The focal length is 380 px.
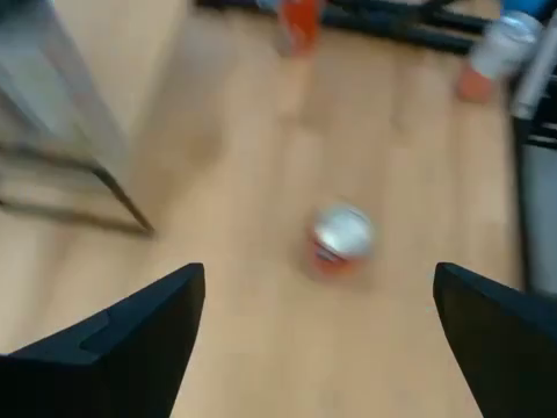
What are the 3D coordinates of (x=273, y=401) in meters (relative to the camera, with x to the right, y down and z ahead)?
(-0.006, 0.218, 0.421)

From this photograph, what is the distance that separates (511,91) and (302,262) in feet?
1.510

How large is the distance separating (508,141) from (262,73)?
0.396 meters

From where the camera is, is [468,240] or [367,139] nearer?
[468,240]

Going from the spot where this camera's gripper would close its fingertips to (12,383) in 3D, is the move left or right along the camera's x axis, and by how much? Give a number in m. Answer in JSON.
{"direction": "left", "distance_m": 0.041}

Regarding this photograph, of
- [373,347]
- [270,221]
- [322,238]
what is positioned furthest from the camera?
[270,221]

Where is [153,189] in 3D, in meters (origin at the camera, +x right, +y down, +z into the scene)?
(-0.167, -0.026, 0.504)

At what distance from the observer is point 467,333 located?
3.46 inches

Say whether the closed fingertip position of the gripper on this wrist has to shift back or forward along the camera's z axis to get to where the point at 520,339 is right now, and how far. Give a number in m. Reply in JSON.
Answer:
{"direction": "back", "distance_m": 0.039}

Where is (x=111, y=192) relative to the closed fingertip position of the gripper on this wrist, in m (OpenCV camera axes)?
(-0.165, -0.036, 0.238)

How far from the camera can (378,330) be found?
1.502 feet

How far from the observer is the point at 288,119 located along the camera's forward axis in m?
0.560

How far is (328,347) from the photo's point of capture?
446 millimetres

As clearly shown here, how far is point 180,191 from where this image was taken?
50.6 cm

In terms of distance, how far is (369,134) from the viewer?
1.841 ft

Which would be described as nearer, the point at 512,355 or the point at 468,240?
the point at 512,355

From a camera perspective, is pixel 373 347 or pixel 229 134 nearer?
pixel 373 347

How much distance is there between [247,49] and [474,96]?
366 millimetres

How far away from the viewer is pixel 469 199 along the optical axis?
0.534 m

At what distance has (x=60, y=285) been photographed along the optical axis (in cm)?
45.1

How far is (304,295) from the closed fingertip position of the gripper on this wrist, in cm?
36.9

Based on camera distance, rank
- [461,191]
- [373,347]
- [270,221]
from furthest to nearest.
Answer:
[461,191] → [270,221] → [373,347]

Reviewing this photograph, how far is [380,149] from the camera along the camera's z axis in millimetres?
553

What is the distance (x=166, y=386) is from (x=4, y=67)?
0.239 meters

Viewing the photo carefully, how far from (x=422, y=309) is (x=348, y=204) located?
16.4 centimetres

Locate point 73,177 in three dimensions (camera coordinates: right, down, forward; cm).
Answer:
(-18.3, -2.8, 33.6)

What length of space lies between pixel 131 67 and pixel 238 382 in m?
0.364
